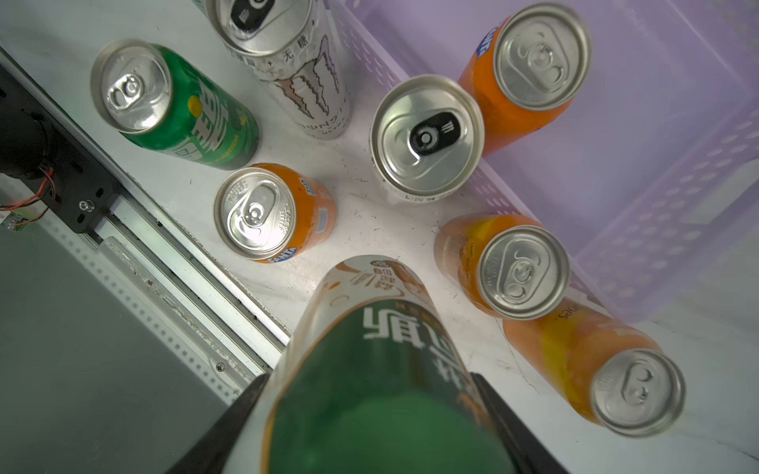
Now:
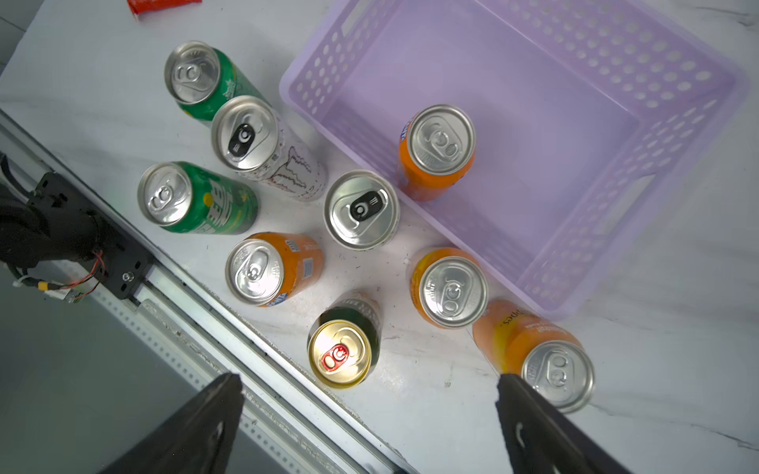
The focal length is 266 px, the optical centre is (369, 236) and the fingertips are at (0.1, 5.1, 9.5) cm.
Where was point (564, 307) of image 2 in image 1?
[644, 305]
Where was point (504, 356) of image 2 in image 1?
[565, 359]
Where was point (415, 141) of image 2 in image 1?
[503, 55]
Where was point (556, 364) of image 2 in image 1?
[638, 377]
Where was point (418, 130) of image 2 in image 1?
[510, 37]
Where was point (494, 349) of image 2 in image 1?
[543, 347]
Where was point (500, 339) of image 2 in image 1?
[555, 337]
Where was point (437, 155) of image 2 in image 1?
[532, 80]
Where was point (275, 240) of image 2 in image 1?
[286, 175]
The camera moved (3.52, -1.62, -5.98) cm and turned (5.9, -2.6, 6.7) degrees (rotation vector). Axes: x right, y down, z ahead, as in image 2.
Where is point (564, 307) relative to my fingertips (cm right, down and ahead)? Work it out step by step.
Match in image 1: (644, 305)
Lens distortion: small
Corrected for the turn = (644, 305) rotated by (-5.9, 2.6, -6.7) degrees = (687, 303)
Disparity in x = 687 − 564 = 123 px
Pixels from centre = 687 − 369 = 318 px
Depth = (focal length × move right − pixels from centre × move ahead) / disparity = (266 × 3.52 − 318 × (-5.98)) / 123 = (936.32 − (-1901.64)) / 123 = 2837.96 / 123 = 23.1 cm
Right of the camera ≈ 17.0 cm
Down from the camera ≈ 5.7 cm
From the fingertips = (right, down, depth) − fingertips = (17.0, 5.7, 23.1) − (0.1, 5.1, 9.5) = (16.9, 0.6, 13.6) cm
Between the fingers? no
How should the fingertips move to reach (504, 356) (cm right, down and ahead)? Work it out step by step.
Match in image 1: (565, 359)
Lens distortion: small
Corrected for the turn = (565, 359) rotated by (-5.9, 2.6, -6.7) degrees = (611, 372)
Disparity in x = 611 − 504 = 107 px
Pixels from centre = 611 − 369 = 242 px
Depth = (focal length × move right − pixels from centre × move ahead) / disparity = (266 × 3.52 − 242 × (-5.98)) / 107 = (936.32 − (-1447.16)) / 107 = 2383.48 / 107 = 22.3 cm
Right of the camera ≈ 11.4 cm
Down from the camera ≈ 9.4 cm
From the fingertips = (right, down, depth) − fingertips = (11.4, 9.4, 22.3) − (0.1, 5.1, 9.5) = (11.3, 4.3, 12.8) cm
Between the fingers? no
